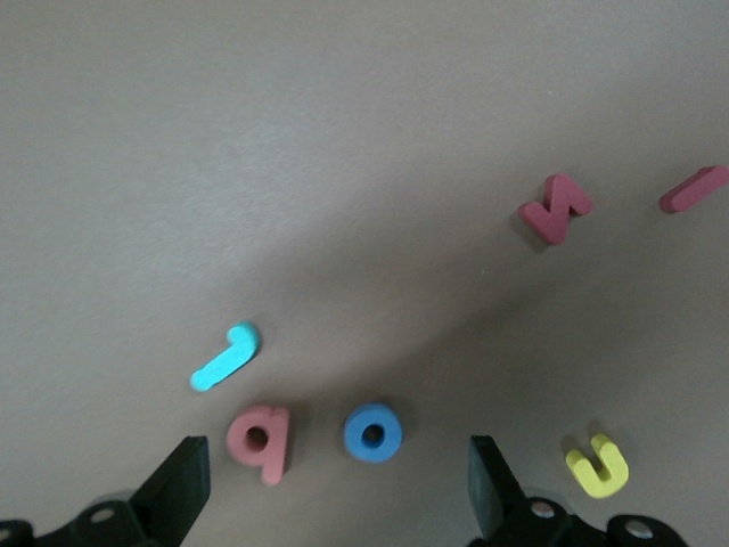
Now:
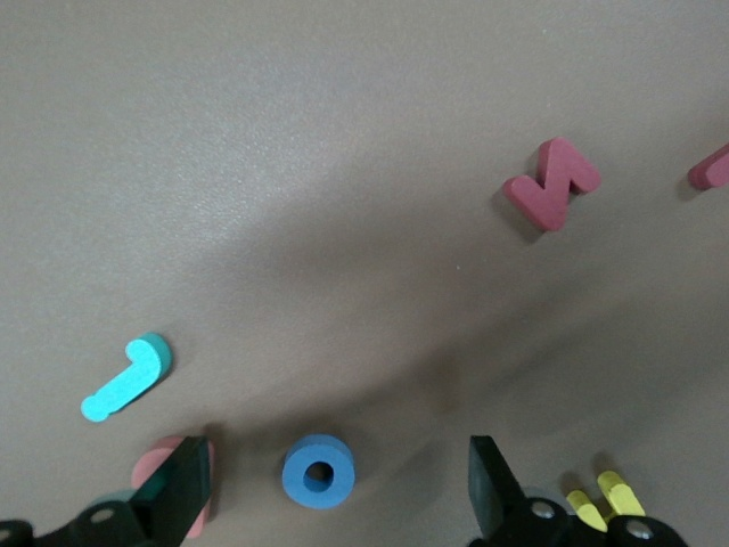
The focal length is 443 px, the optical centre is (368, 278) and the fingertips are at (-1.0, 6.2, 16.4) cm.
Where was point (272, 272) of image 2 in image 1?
[334, 273]
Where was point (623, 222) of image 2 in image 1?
[610, 237]
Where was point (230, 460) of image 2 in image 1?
[303, 423]
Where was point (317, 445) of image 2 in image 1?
[371, 411]
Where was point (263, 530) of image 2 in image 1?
[328, 480]
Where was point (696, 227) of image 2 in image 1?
[665, 242]
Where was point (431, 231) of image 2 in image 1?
[461, 243]
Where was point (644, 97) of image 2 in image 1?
[626, 143]
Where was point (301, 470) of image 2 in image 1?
[359, 431]
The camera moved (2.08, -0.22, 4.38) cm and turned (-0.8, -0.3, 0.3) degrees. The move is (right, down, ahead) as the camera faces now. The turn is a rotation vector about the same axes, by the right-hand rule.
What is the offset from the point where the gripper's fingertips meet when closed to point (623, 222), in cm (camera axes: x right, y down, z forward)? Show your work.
In image 1: (610, 237)
Lens distortion: small
With the camera's turn undone = (610, 237) rotated by (0.8, 0.3, -0.3) degrees = (613, 229)
Parallax in x = 613 - 623 = -10 px
Pixels from centre = 613 - 368 = 245 px
Depth = (focal length · move right - pixels from centre · move ahead) / parallax = (443 · 2.08 - 245 · 4.38) / (-10) = (921.44 - 1073.1) / (-10) = -151.66 / (-10) = 15.2 cm
Right of the camera = (x - centre x) · depth / focal length = (623 - 368) · 15.2 / 443 = 8.7 cm
Down from the camera = (y - centre y) · depth / focal length = (222 - 278) · 15.2 / 443 = -1.9 cm
From the fingertips = (right, down, depth) - fingertips = (8.7, -1.9, 15.2) - (-1.0, 6.2, 16.4) = (9.7, -8.1, -1.2) cm
Between the fingers? no
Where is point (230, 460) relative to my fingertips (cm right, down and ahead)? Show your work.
In image 1: (303, 423)
Lens distortion: small
With the camera's turn undone = (303, 423) rotated by (0.8, 0.3, -0.3) degrees = (306, 416)
Parallax in x = 306 - 230 = 76 px
Pixels from centre = 306 - 368 = -62 px
Depth = (focal length · move right - pixels from centre · move ahead) / parallax = (443 · 2.08 - (-62) · 4.38) / 76 = (921.44 - (-271.56)) / 76 = 1193 / 76 = 15.7 cm
Right of the camera = (x - centre x) · depth / focal length = (230 - 368) · 15.7 / 443 = -4.9 cm
Down from the camera = (y - centre y) · depth / focal length = (460 - 278) · 15.7 / 443 = 6.5 cm
From the fingertips = (right, down, depth) - fingertips = (-4.9, 6.5, 15.7) - (-1.0, 6.2, 16.4) = (-3.9, 0.3, -0.7) cm
Between the fingers? maybe
